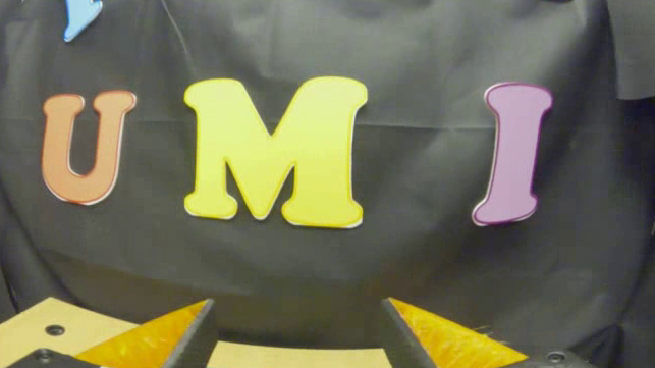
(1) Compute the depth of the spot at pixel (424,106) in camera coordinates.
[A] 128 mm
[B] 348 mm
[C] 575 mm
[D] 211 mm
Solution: C
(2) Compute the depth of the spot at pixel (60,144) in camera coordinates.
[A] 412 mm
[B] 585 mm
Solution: B
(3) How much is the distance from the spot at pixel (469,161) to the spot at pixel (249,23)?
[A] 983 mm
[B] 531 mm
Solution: B
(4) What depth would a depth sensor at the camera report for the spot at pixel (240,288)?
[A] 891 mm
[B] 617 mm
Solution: B
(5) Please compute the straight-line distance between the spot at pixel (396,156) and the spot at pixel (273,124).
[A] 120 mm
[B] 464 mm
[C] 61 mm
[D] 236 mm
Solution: D
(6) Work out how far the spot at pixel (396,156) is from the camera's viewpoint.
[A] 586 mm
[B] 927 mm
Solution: A
